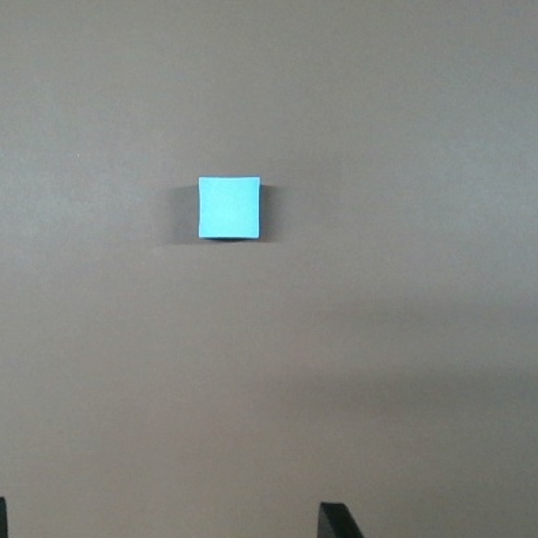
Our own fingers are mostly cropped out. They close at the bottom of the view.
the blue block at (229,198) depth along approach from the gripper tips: 0.378 m
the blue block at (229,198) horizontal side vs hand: right
